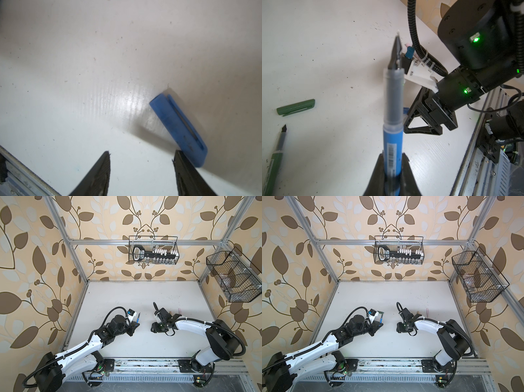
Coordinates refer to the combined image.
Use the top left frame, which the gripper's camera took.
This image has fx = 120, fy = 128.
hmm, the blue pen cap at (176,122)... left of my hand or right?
right
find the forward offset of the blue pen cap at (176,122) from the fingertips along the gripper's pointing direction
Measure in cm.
1.0cm
